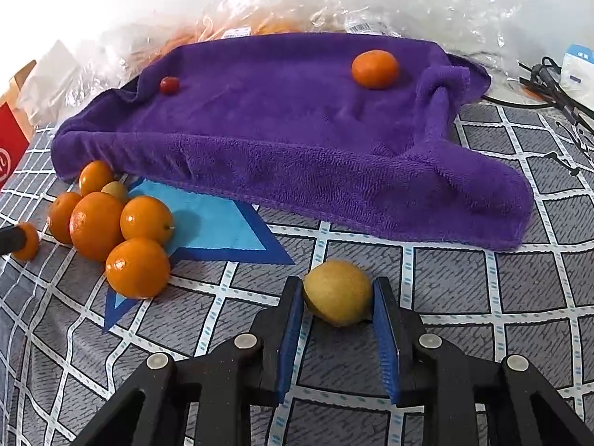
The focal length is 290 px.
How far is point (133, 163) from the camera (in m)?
0.17
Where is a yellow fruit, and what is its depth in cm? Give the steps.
Location: (337, 290)
Opposite edges: (322, 263), (355, 322)
Span in the image = √((355 - 322)² + (322 - 263)²) = 68 px
Actual span ≈ 2.6 cm
Depth = focal length × actual span / span in the image = 290 × 2.6 / 68 = 11.1 cm
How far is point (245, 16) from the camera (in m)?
0.34
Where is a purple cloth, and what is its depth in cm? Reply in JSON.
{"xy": [269, 120], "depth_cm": 21.1}
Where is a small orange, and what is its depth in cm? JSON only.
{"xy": [137, 268], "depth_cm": 11.2}
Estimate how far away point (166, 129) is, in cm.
21.8
